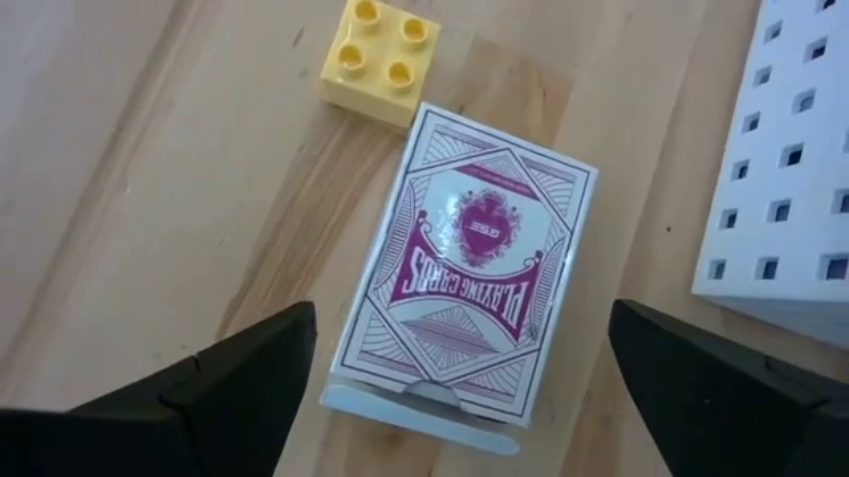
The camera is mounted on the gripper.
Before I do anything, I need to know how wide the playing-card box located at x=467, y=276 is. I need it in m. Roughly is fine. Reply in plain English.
For the playing-card box located at x=467, y=276, the width is 0.06 m.
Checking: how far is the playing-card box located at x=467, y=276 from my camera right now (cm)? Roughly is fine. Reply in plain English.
The playing-card box located at x=467, y=276 has a depth from the camera of 14 cm.
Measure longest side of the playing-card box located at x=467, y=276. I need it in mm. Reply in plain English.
In the real world, the longest dimension of the playing-card box located at x=467, y=276 is about 97 mm.
